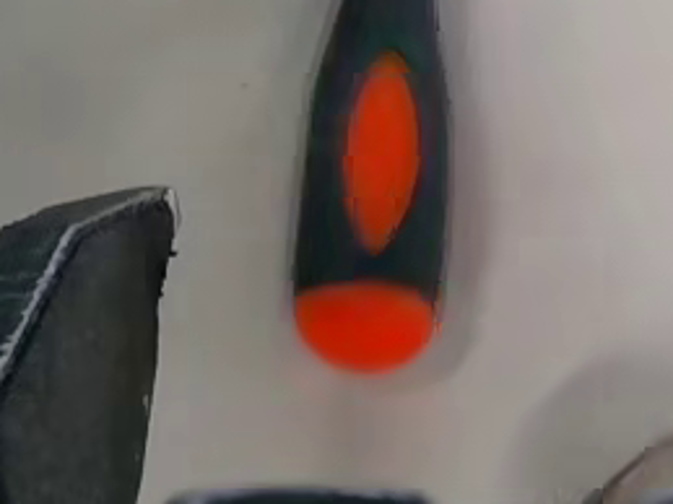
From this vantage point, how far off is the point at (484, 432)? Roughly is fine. 6 inches or so.
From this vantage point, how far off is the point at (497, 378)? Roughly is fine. 6 inches or so.
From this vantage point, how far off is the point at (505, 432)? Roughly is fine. 6 inches or so.
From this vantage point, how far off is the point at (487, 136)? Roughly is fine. 7 inches or so.
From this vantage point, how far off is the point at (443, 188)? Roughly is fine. 7 inches or so.
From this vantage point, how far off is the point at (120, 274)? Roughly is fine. 3 inches or so.
